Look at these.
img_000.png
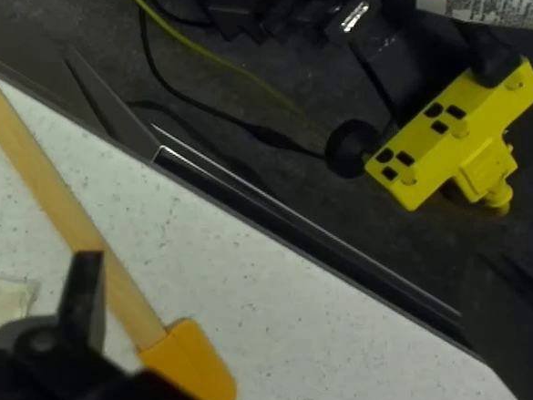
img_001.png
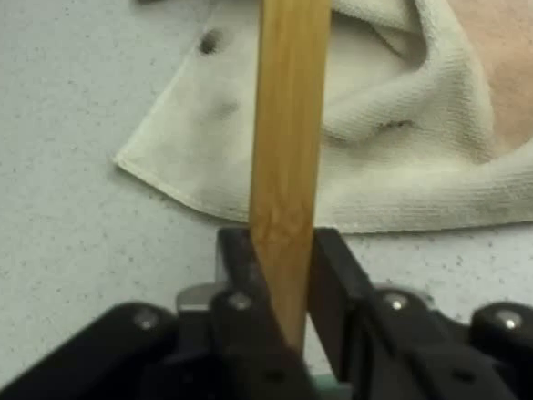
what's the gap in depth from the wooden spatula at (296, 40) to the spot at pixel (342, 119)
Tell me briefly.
Just about 135 millimeters.
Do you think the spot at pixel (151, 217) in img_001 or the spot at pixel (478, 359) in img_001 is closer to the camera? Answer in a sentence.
That would be the spot at pixel (478, 359) in img_001.
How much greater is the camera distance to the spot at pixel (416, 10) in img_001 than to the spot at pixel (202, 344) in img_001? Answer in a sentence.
The gap is 172 millimeters.
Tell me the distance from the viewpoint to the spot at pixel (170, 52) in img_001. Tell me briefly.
357 millimeters or so.
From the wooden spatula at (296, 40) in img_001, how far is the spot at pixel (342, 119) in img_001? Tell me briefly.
Around 137 millimeters.
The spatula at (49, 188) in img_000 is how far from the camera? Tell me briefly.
Approximately 311 millimeters.
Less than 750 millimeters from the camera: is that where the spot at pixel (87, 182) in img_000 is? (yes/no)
Yes
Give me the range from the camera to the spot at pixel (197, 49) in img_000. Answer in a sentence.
The camera is 1112 millimeters from the spot at pixel (197, 49) in img_000.
